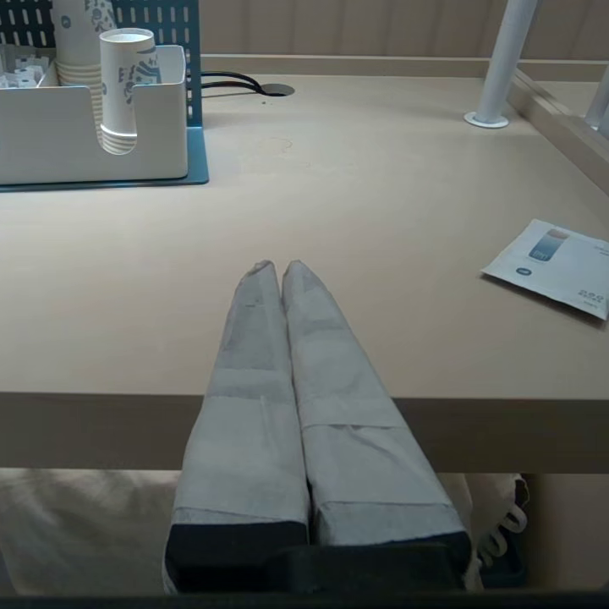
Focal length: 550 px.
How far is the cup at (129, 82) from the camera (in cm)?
54.1
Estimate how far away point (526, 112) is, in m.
0.76
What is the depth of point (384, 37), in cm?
88.9
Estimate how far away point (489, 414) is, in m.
0.38
